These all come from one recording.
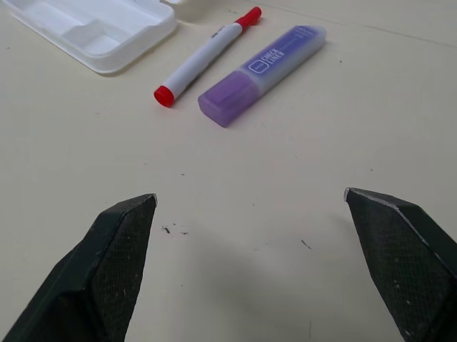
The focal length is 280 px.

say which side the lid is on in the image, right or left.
left
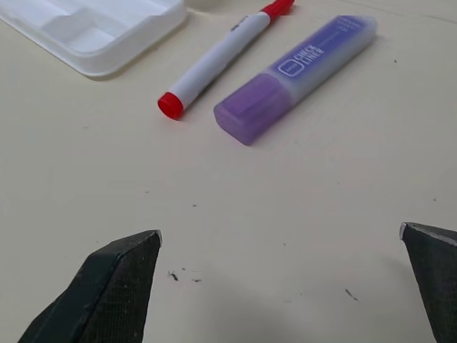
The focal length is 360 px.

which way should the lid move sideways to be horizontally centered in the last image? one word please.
right
